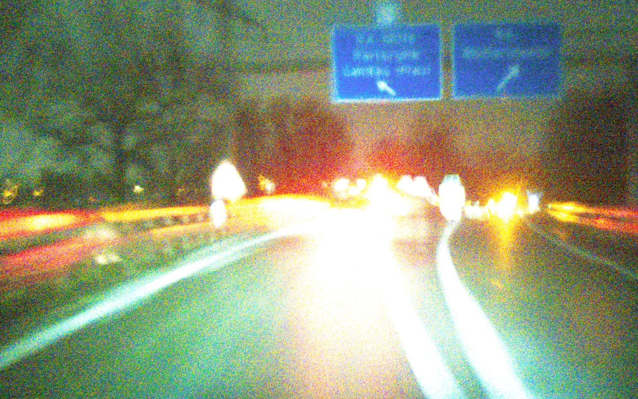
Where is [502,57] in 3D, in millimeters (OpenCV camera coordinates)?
(7487, -5511, 24366)

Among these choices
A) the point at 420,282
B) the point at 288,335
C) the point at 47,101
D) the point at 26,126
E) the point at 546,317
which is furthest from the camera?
the point at 26,126

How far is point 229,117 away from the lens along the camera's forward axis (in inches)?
982

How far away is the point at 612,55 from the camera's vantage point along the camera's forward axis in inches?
956

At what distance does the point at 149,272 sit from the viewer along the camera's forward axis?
11423 mm

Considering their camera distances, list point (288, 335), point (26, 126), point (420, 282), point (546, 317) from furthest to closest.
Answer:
point (26, 126)
point (420, 282)
point (546, 317)
point (288, 335)

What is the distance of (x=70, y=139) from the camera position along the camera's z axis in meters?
22.7

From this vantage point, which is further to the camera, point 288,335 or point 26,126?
point 26,126

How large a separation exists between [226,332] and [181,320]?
34.2 inches

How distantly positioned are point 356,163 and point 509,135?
6381 mm

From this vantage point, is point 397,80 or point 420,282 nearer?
point 420,282

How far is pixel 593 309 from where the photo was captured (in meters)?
8.69

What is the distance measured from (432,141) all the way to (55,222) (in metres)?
18.2

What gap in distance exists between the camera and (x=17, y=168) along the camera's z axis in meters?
18.1

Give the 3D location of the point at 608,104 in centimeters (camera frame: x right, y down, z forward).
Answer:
(1151, -359, 2372)

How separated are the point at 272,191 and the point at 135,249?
530 inches

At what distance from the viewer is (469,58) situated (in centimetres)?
2443

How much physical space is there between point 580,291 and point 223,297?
19.9 feet

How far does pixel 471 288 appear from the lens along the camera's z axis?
406 inches

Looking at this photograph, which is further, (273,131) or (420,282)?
(273,131)

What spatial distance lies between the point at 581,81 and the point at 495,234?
22.3 feet

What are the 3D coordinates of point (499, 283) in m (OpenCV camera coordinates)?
(3.33, 1.48, 11.08)

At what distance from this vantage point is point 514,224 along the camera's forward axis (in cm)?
2471
